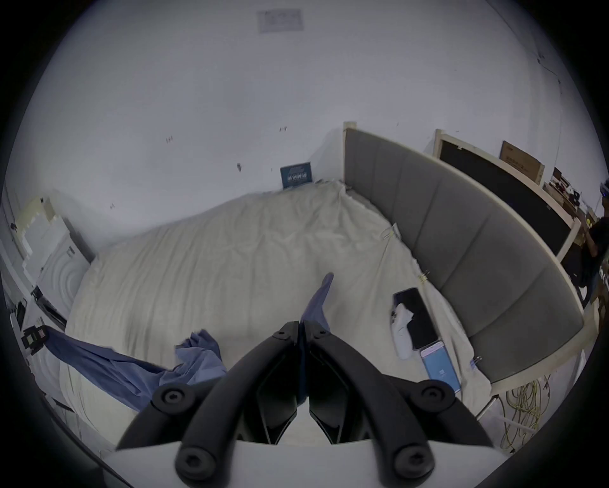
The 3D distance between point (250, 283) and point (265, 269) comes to 6.7 cm.
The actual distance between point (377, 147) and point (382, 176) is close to 11.1 cm.
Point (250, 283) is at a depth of 52.9 cm.
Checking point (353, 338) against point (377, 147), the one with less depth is point (353, 338).
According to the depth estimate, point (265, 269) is 56.3 cm from the camera.
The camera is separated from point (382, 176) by 59.8 cm.
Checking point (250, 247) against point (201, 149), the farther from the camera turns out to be point (201, 149).
